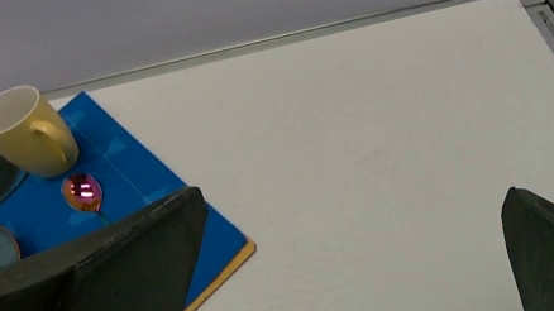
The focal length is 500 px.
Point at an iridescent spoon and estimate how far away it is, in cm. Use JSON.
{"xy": [82, 192], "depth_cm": 59.1}
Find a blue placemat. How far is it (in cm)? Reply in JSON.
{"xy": [130, 175], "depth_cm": 61.0}
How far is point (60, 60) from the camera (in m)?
0.742
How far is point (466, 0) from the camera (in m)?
0.743
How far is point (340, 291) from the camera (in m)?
0.467
